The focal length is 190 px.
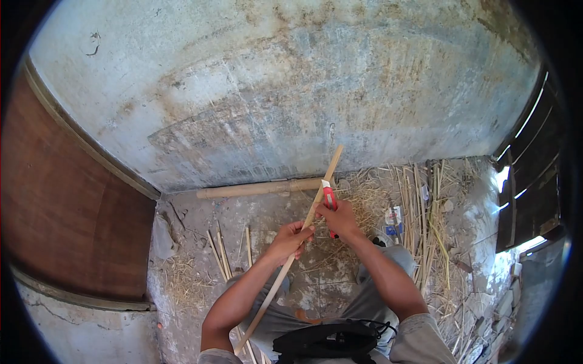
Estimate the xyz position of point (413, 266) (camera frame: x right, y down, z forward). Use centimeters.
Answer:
(33.8, 22.3, 37.2)

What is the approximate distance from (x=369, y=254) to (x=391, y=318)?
22.8 cm

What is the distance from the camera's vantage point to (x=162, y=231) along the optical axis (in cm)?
100.8

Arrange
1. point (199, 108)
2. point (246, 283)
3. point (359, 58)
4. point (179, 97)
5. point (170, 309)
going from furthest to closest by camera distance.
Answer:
1. point (170, 309)
2. point (199, 108)
3. point (179, 97)
4. point (359, 58)
5. point (246, 283)

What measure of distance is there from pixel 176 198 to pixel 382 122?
4.416ft

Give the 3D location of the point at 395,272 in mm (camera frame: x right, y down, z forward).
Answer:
(238, 195, 322)

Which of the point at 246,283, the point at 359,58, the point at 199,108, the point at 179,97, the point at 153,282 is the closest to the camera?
the point at 246,283

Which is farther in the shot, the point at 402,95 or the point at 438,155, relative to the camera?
the point at 438,155

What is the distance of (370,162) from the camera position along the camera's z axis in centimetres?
95.4

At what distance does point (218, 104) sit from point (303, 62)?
335 mm

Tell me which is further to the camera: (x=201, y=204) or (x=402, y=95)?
(x=201, y=204)

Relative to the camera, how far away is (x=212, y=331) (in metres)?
0.296

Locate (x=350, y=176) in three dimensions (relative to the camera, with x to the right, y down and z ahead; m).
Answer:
(0.364, -0.031, 1.001)

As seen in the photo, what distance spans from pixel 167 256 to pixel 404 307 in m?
1.241

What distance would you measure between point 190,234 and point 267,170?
0.637 meters

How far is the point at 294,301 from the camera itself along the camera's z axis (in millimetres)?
770

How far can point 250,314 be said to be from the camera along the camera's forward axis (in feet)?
1.267

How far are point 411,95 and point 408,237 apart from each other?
673mm

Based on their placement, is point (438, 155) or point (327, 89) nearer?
point (327, 89)

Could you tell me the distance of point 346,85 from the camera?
0.558 m

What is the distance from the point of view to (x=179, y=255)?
0.976 m

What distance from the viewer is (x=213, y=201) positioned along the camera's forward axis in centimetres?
110.9

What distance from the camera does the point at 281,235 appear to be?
42.4cm
